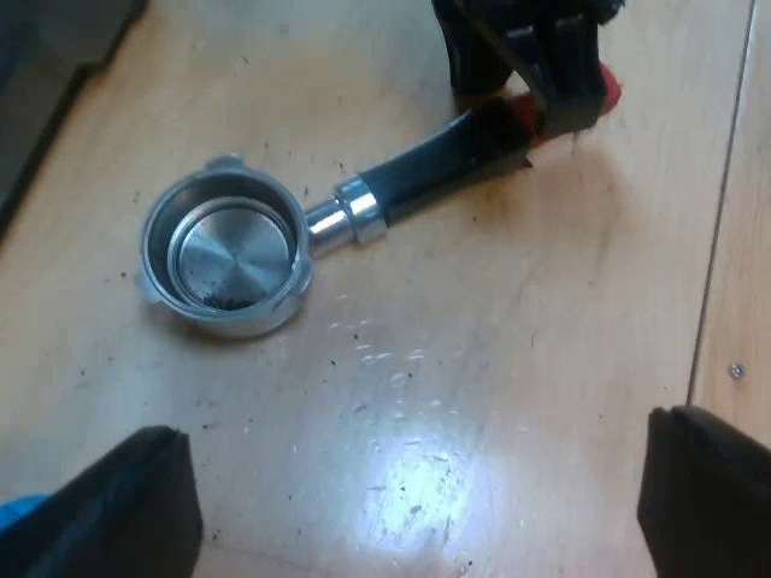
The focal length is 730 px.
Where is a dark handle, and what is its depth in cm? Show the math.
Pixel: (486, 143)
Edge pixels: (376, 198), (521, 125)
Size in the image = √((521 - 376)² + (198 - 125)²) = 162 px
Real size ≈ 6.8 cm
Distance = focal length × real size / size in the image = 730 × 6.8 / 162 = 30.6 cm
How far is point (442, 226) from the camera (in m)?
0.312
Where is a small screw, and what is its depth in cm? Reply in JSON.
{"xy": [737, 370], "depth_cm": 29.9}
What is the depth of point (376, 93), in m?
0.332
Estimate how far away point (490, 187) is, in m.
0.320
